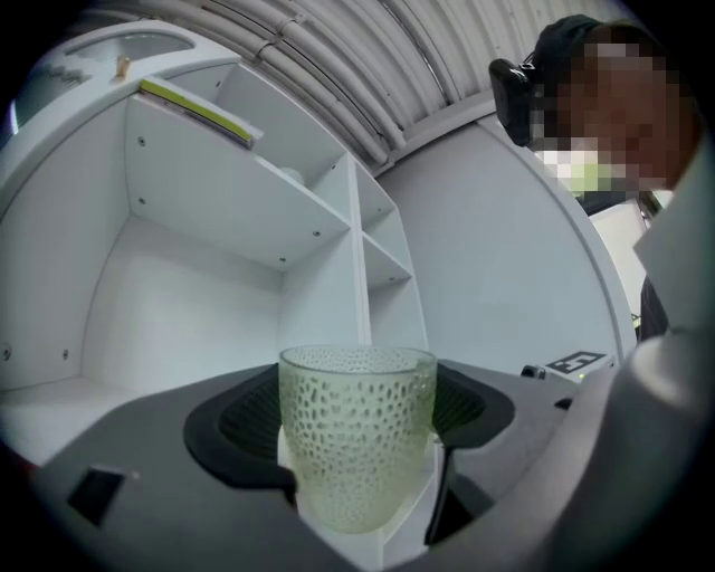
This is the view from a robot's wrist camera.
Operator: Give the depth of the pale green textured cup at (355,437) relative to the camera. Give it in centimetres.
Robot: About 4.8 centimetres.
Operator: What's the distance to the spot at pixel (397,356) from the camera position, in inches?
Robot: Roughly 3.6 inches.
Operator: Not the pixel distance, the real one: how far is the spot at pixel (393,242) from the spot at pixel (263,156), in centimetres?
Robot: Looks like 51.1 centimetres.
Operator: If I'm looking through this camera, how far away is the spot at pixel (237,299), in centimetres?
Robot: Its depth is about 32.0 centimetres.
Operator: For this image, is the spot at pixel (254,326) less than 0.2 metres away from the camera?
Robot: no
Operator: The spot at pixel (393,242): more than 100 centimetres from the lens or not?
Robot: no
